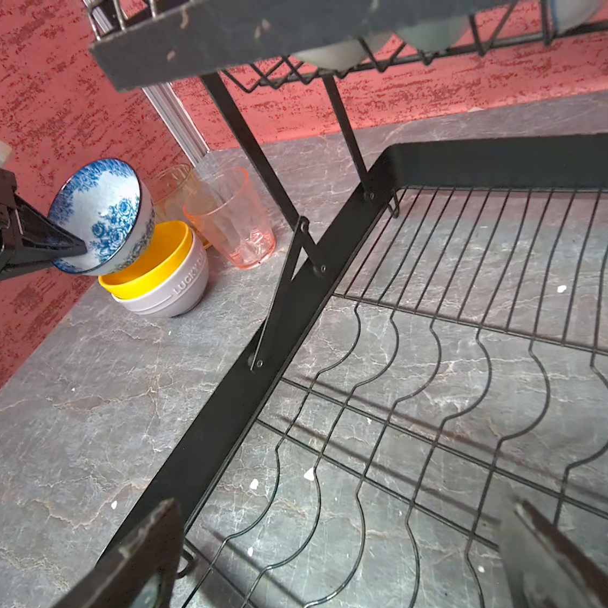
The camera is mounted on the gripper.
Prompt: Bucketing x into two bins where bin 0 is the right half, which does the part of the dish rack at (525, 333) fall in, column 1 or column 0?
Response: column 0

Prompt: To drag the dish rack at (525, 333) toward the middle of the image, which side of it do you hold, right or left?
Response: left

